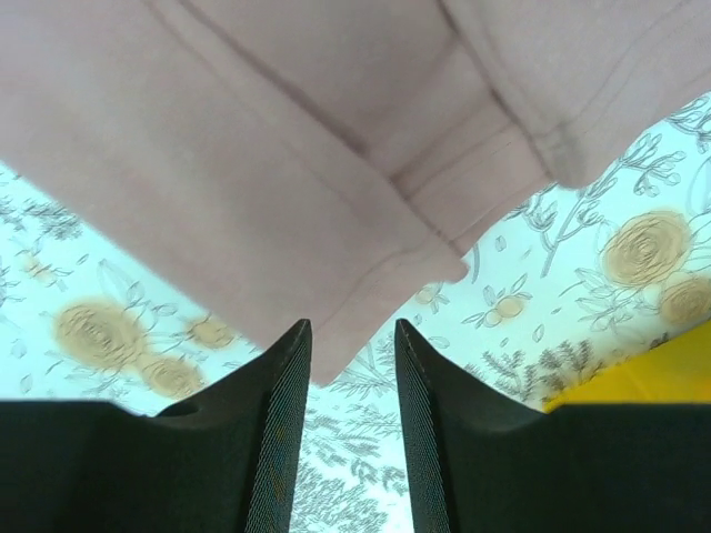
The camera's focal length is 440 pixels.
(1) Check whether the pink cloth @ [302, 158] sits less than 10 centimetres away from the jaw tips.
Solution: yes
